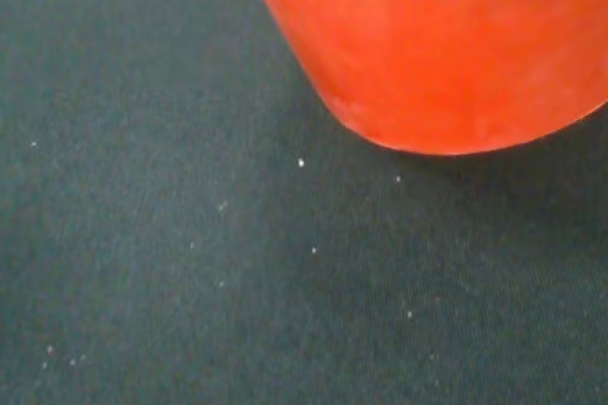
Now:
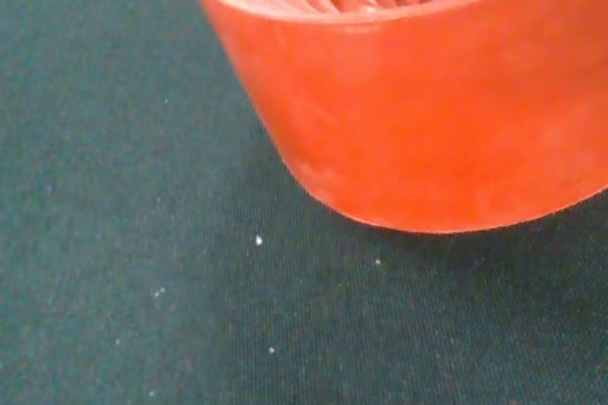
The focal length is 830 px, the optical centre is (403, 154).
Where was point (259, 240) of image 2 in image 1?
[301, 162]
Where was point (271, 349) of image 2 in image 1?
[314, 250]
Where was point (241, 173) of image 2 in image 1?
[284, 106]
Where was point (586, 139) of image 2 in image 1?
[566, 76]
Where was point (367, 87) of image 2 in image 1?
[382, 40]
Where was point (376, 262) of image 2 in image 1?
[397, 179]
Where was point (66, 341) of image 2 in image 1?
[150, 245]
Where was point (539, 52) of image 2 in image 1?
[521, 8]
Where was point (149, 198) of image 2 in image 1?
[208, 128]
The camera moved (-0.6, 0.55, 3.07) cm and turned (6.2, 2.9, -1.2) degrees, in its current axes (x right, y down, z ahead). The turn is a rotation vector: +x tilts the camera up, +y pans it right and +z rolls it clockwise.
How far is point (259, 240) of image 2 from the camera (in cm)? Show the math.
Same point in image 1: (301, 162)
Lens distortion: small
With the camera's turn undone = (301, 162) rotated by (-6.2, -2.9, 1.2) degrees = (256, 250)
Shift in y = 250 − 240 = 10 px
Pixels from centre = 250 − 154 = 96 px
Depth = (focal length × move down − pixels from centre × move ahead) / shift = (830 × 0.55 − 96 × 3.07) / 10 = (456.5 − 294.72) / 10 = 161.78 / 10 = 16.2 cm
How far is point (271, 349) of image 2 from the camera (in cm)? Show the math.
Same point in image 1: (314, 250)
Lens distortion: small
With the camera's turn undone = (314, 250) rotated by (-6.2, -2.9, 1.2) degrees = (266, 341)
Shift in y = 341 − 349 = -8 px, too small to triangulate
Estimated depth ≈ 14.2 cm
